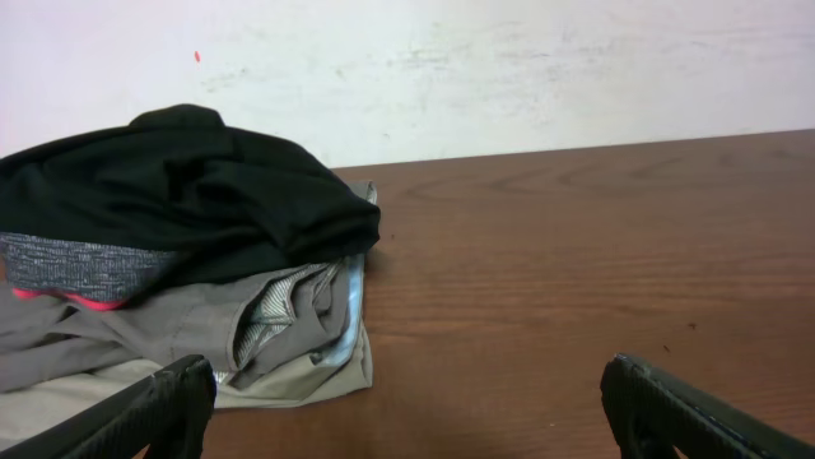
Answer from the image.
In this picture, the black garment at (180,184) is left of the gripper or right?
left
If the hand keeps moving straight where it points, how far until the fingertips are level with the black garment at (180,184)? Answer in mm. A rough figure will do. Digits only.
174
